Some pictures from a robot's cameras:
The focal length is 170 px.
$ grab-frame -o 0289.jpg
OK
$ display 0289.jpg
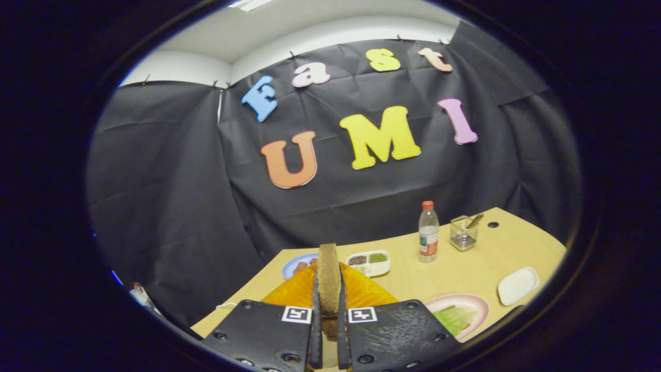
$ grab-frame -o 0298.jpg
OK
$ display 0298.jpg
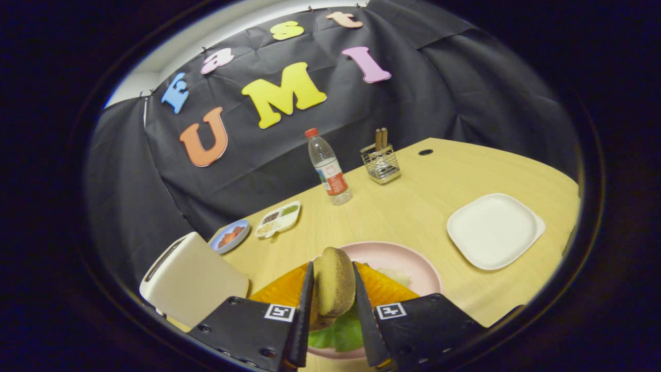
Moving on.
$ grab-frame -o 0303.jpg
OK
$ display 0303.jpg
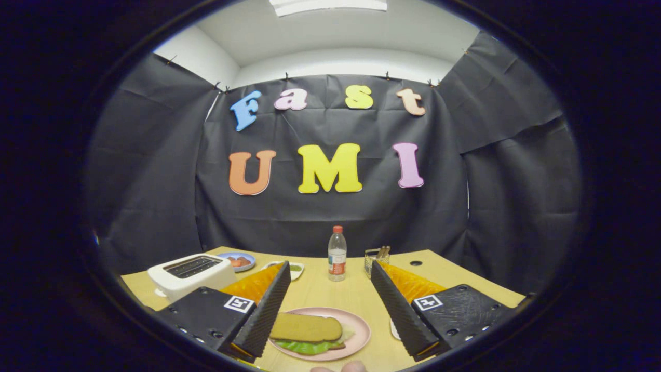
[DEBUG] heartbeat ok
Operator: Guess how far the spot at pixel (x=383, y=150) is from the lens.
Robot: 37.2 inches
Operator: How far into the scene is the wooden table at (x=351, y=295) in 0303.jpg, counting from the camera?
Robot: 15.2 inches
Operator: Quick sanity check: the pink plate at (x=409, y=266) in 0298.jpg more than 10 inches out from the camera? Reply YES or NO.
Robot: NO
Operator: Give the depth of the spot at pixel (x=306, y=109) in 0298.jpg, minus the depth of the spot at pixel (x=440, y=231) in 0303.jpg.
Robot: -4.8 inches
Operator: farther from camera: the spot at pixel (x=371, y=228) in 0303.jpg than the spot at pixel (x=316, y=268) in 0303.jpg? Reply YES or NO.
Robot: YES
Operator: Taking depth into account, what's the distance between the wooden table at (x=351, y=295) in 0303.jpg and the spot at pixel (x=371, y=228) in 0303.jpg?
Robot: 21.2 inches
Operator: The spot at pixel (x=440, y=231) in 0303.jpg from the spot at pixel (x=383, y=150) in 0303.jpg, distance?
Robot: 26.9 inches
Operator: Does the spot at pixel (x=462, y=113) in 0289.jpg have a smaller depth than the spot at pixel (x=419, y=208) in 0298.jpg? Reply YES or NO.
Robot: NO
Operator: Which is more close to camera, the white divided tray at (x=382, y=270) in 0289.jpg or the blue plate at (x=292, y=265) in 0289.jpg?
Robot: the white divided tray
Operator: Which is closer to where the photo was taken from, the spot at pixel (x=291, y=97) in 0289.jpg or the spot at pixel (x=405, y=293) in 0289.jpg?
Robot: the spot at pixel (x=405, y=293) in 0289.jpg
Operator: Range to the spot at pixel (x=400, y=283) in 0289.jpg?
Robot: 14.6 inches
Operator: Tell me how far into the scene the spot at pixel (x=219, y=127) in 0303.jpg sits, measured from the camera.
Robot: 36.7 inches
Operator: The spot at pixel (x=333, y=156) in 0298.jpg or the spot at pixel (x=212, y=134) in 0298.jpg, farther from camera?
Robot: the spot at pixel (x=212, y=134) in 0298.jpg
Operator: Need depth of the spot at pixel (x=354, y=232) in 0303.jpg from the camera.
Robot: 34.8 inches
